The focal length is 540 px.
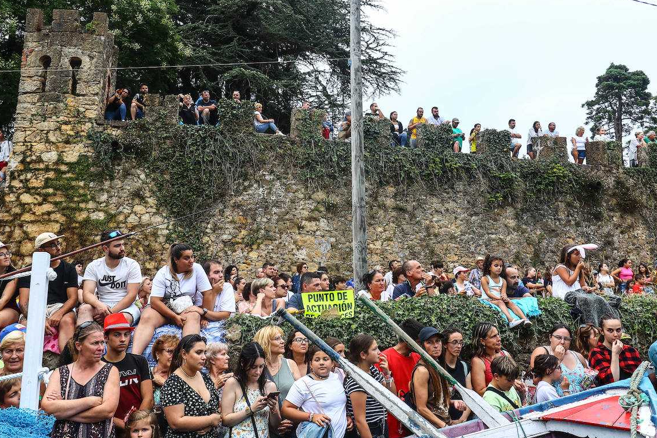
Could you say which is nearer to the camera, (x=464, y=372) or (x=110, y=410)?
(x=110, y=410)

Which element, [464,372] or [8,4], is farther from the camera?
[8,4]

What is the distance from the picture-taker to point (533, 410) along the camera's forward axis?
4784 mm

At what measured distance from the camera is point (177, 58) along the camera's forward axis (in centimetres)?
1608

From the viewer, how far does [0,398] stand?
3537 millimetres

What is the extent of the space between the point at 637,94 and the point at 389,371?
39384 millimetres

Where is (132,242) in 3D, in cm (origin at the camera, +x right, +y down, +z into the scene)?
(-387, 46, 1056)

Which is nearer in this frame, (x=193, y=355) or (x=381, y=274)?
(x=193, y=355)

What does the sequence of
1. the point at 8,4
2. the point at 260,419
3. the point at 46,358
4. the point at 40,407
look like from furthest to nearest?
the point at 8,4
the point at 46,358
the point at 260,419
the point at 40,407

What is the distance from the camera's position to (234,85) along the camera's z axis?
55.4 feet

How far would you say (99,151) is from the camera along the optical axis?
1072 cm

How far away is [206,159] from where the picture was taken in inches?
441

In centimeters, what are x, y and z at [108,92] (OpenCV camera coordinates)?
(-465, -267, 1139)

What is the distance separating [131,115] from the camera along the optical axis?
446 inches

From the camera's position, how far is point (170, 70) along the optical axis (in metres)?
16.1

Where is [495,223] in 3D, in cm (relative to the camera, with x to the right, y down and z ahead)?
(413, 12, 1351)

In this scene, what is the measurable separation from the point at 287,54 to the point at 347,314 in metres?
13.6

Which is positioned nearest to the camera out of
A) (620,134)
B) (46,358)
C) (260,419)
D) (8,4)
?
(260,419)

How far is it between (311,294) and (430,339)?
1.52 meters

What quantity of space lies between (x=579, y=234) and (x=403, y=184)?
205 inches

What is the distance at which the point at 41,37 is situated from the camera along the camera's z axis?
10.7 meters

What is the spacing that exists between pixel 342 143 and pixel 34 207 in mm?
6509

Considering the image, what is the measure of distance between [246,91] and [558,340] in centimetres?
1326
